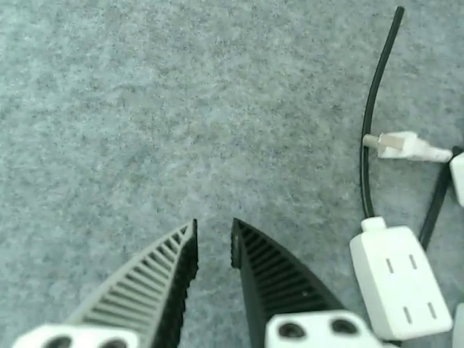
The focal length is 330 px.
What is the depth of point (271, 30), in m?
0.218
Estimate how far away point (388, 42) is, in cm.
23.2
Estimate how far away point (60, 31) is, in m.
0.193
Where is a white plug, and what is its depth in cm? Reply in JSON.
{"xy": [404, 304], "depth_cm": 14.9}
